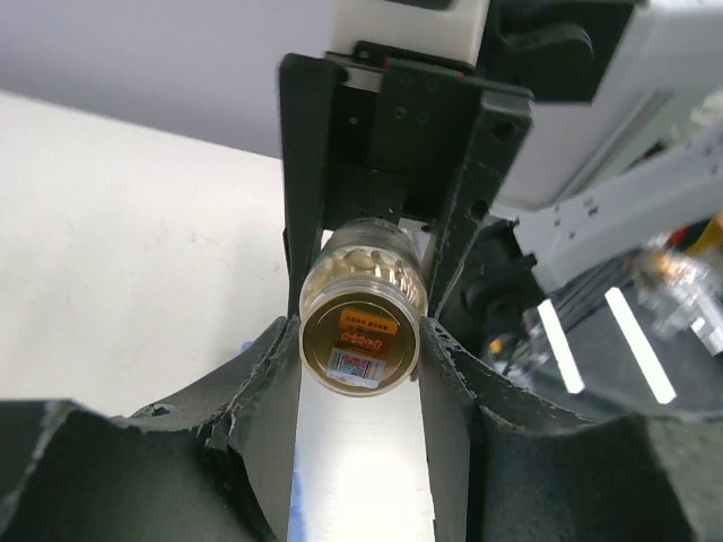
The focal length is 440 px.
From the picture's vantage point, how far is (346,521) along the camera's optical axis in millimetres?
345

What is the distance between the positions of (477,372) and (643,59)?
0.246 metres

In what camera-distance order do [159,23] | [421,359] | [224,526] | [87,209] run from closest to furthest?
[224,526] < [421,359] < [87,209] < [159,23]

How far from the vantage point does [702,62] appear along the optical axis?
25.9 cm

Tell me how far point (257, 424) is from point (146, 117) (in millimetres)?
639

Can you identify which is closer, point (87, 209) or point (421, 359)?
point (421, 359)

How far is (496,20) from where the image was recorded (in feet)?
0.721

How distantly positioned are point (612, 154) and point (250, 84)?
1.796 feet

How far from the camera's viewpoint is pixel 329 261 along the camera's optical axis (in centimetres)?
15.9

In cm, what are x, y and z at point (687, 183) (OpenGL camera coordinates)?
(24.9, 7.1, -33.5)

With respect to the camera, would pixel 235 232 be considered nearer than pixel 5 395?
No

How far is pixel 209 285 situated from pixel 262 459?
0.387 metres

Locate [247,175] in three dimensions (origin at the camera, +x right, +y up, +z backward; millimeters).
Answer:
(-147, 129, -572)

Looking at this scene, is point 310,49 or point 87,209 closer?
point 87,209

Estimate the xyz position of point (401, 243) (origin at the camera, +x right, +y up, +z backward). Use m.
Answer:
(0.016, 0.013, -0.181)

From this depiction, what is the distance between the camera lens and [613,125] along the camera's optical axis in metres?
0.663

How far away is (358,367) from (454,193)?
8.4 cm

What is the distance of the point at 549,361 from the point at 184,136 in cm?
57.3

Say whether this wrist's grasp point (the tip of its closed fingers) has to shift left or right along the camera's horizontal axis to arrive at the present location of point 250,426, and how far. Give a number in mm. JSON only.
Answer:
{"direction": "left", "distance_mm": 19}

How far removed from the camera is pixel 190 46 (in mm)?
541

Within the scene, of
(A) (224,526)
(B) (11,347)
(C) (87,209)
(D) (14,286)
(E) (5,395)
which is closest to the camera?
(A) (224,526)

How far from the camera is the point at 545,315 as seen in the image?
0.581 metres

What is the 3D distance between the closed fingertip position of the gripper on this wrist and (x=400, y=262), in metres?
0.030

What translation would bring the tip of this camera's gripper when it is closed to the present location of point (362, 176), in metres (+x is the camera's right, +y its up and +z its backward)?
(0.000, 0.065, -0.061)

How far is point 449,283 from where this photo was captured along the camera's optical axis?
7.51 inches

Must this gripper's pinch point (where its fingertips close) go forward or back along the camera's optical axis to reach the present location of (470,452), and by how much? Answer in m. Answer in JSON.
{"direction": "back", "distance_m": 0.079}

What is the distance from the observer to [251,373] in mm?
95
